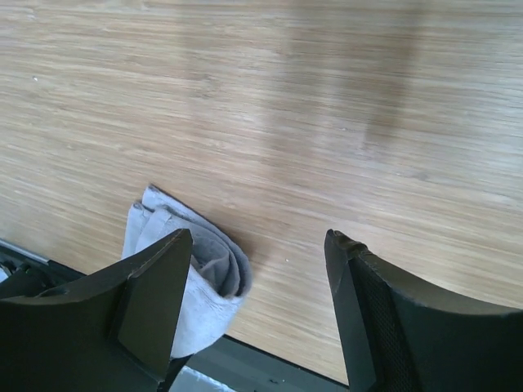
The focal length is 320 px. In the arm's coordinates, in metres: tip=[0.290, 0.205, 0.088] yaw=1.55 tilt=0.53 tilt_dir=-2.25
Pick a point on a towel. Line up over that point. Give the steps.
Towel: pixel (218, 283)
Spot straight below the gripper: (306, 167)
Gap right in the picture ≈ -0.054 m
Gap up in the picture ≈ -0.101 m
Picture right, in the arm's axes = (cos(yaw), sin(yaw)) = (cos(1.55), sin(1.55)) = (0.021, 1.000)
Picture up, in the arm's axes = (-sin(yaw), cos(yaw)) = (-1.000, 0.021)
Move = gap right * picture right + gap up * picture up = -0.054 * (0.021, 1.000) + (-0.101) * (-1.000, 0.021) = (0.100, -0.056) m
Goal = tip + move = (0.290, 0.205) + (0.100, -0.056) = (0.390, 0.149) m
Length of the move = sqrt(0.100^2 + (-0.056)^2) = 0.115 m
Lined up already (within 0.02 m)? 0.115 >= 0.02, so no
